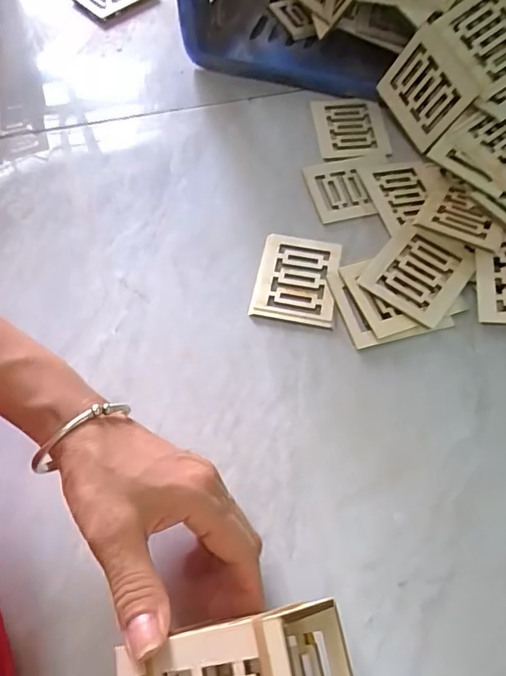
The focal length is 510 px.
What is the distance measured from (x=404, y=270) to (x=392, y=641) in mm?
254

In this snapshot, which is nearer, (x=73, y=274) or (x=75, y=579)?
(x=75, y=579)

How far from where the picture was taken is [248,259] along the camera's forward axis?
0.426m

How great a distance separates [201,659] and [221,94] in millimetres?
487

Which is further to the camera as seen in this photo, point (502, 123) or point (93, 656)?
point (502, 123)

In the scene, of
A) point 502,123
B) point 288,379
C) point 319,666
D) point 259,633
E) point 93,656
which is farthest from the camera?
point 502,123

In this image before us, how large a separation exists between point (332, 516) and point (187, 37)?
1.547 ft

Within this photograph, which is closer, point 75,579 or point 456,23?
point 75,579

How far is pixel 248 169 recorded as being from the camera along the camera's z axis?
473mm

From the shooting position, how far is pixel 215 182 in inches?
18.38

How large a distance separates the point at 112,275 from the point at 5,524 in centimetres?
19.5

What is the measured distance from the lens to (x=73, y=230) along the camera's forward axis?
421 millimetres

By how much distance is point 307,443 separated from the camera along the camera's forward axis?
1.143 ft

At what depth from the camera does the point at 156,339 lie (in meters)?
0.388

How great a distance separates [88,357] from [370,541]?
0.232 metres

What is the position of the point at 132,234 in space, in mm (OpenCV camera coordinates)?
(-101, -86, 430)

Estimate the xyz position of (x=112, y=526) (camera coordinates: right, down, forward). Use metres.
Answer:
(-0.064, 0.086, 0.234)

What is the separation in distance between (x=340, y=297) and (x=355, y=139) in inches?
7.19

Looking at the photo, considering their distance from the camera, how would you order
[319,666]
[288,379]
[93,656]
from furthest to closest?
1. [288,379]
2. [93,656]
3. [319,666]

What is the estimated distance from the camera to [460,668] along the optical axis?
0.284 m

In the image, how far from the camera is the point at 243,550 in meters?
0.260

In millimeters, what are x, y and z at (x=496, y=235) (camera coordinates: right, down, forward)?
(189, -80, 399)

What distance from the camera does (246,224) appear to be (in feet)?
1.462
